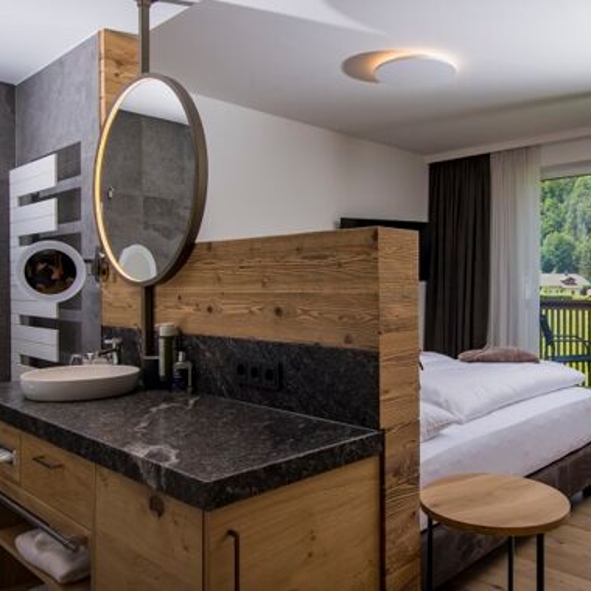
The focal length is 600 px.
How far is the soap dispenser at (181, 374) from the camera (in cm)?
191.9
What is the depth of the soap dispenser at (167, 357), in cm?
196.5
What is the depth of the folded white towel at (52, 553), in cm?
153.0
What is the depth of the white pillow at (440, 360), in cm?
348.6
